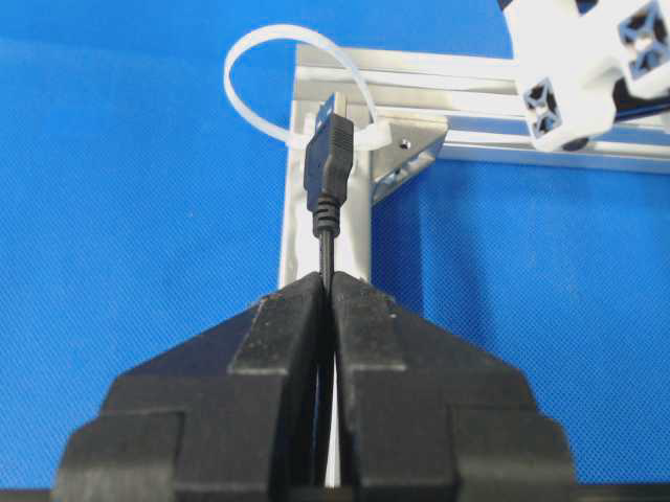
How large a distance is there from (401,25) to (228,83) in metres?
0.13

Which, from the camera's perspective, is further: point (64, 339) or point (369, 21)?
point (369, 21)

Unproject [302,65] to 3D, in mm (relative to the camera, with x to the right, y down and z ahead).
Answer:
(-11, -75, 261)

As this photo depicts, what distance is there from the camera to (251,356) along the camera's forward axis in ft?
0.30

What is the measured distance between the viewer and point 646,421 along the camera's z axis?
229mm

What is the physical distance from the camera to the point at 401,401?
7.8 cm

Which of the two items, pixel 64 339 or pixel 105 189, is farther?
pixel 105 189

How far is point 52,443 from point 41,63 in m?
0.16

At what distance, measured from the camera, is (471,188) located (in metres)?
0.27

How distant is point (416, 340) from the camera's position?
0.323 feet

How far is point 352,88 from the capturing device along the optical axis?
252 millimetres

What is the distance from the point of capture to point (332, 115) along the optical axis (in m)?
0.17

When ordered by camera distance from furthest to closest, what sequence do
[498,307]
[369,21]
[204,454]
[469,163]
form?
[369,21] > [469,163] > [498,307] > [204,454]

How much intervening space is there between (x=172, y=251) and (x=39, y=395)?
66mm

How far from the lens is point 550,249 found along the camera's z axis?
0.850ft

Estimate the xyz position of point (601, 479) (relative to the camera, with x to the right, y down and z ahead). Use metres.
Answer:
(0.087, 0.070, 0.218)

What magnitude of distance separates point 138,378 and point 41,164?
0.21m

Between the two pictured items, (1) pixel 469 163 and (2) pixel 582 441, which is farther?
(1) pixel 469 163

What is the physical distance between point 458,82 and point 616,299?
0.328ft

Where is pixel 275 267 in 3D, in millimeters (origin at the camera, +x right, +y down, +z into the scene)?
(-20, 2, 249)

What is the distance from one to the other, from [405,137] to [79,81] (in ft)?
0.46

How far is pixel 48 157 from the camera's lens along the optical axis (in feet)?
0.87

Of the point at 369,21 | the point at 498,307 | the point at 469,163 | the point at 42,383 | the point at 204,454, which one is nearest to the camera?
the point at 204,454
